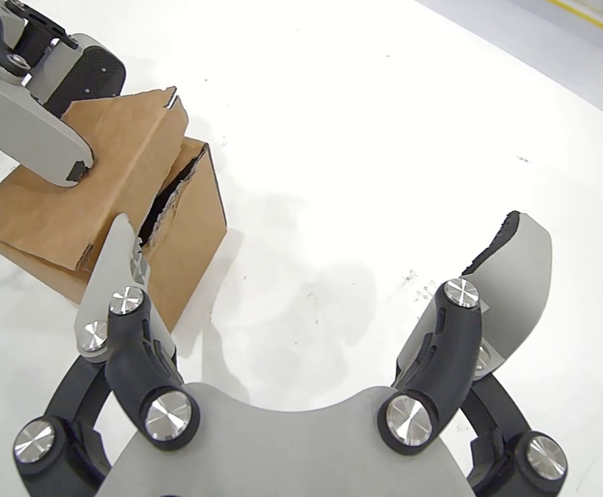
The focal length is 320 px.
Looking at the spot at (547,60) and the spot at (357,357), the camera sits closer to the spot at (357,357).
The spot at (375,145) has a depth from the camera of 0.272 m.
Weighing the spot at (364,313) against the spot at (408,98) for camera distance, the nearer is the spot at (364,313).
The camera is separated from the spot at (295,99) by 0.293 m.
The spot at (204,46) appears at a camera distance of 0.328 m.
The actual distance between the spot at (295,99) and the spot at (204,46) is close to 0.133 m.
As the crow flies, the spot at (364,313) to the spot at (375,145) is 0.144 m.
